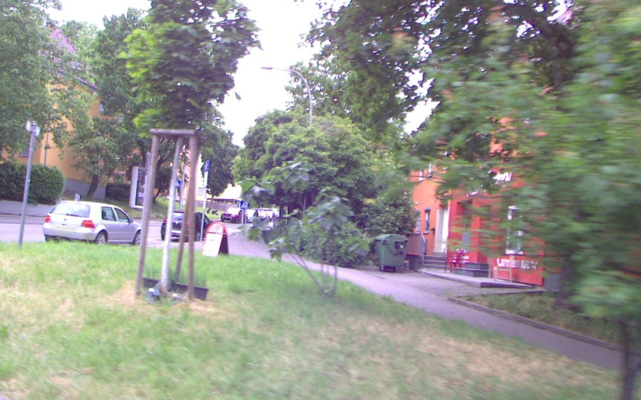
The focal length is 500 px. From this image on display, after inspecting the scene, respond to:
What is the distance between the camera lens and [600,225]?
3609mm

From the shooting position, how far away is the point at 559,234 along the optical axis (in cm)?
303

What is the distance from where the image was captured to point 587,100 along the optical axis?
2617mm

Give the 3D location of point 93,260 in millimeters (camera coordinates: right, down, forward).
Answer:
(-4526, 1155, 9712)

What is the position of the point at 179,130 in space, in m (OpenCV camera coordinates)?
(-2.00, -0.94, 7.04)

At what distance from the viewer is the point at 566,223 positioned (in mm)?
3480

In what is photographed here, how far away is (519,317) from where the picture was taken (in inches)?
413

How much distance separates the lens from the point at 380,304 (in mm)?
9230

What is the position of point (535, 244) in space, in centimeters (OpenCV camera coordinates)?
(132, 27, 319)

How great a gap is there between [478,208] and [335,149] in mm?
18360

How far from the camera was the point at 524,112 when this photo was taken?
3083mm

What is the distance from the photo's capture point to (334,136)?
21.8 m

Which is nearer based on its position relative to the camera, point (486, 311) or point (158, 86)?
point (158, 86)

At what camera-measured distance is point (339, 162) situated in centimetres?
2155

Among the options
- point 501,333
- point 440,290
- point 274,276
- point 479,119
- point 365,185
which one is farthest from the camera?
point 365,185

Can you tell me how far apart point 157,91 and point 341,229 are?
3503mm

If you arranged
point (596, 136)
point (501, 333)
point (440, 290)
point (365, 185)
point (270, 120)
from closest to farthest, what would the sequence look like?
point (596, 136) < point (501, 333) < point (440, 290) < point (365, 185) < point (270, 120)

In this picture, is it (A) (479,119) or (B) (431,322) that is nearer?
(A) (479,119)

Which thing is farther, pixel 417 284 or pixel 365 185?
pixel 365 185

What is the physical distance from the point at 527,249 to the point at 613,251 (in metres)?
0.52

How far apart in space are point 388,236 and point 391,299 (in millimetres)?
8905

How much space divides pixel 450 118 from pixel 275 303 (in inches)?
196

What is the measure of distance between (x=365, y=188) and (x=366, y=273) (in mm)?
4446
